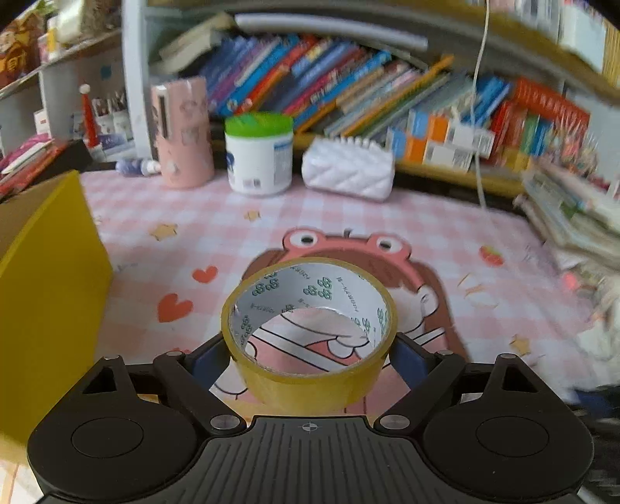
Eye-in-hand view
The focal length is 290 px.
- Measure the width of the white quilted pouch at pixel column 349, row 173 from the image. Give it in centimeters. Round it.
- 12 centimeters
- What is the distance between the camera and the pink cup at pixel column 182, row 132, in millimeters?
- 340 millimeters
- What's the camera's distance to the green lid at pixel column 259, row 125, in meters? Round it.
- 0.33 meters
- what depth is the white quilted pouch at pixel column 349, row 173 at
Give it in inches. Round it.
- 14 inches
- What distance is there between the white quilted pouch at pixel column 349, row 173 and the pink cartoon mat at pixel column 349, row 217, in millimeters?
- 61 millimeters
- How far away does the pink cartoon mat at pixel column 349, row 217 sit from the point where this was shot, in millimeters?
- 357 millimeters
